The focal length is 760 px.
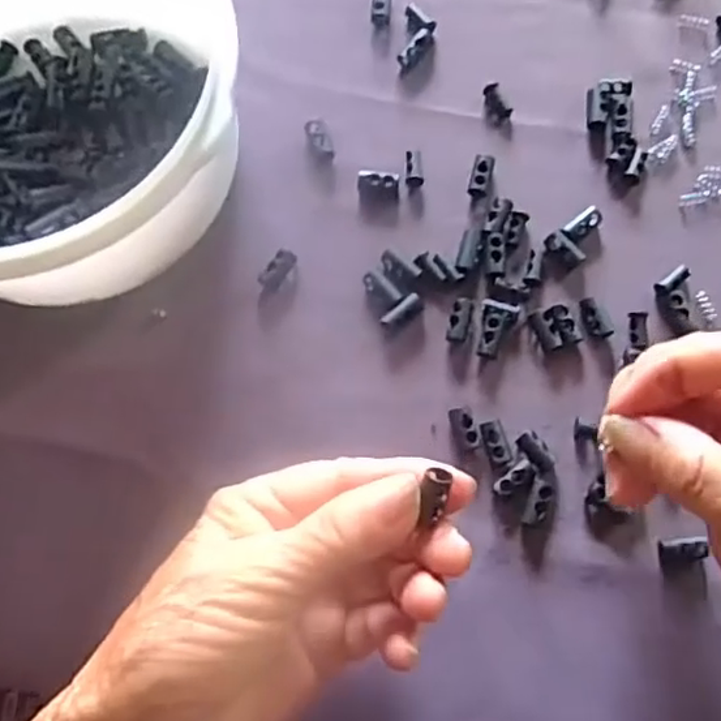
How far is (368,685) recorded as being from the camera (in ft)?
0.941

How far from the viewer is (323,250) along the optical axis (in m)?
0.333

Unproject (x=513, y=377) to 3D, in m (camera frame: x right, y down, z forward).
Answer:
(0.065, 0.007, 0.317)

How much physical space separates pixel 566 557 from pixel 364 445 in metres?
0.093

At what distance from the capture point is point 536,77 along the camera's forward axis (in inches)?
13.74

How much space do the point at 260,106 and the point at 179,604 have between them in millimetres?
221

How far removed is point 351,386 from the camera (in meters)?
0.321

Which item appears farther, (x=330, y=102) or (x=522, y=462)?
(x=330, y=102)

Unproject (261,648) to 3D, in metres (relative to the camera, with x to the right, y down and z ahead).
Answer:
(-0.028, 0.084, 0.223)

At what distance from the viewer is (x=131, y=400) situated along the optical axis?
31.9cm

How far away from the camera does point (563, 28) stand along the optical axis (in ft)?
1.161

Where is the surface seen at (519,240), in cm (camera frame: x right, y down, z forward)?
(7.0, -5.2, 32.6)

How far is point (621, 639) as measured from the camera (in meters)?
0.288

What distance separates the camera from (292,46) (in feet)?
1.153

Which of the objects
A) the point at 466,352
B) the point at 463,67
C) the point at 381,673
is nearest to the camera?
the point at 381,673

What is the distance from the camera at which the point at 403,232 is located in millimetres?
333

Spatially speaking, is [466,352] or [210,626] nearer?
[210,626]

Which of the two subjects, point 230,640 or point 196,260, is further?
point 196,260

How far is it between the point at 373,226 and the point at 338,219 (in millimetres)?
16

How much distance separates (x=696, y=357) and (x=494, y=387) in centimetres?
10.4

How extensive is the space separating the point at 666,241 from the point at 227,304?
0.194 meters

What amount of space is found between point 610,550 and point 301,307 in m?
0.163

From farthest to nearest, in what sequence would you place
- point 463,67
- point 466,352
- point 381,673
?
point 463,67 → point 466,352 → point 381,673
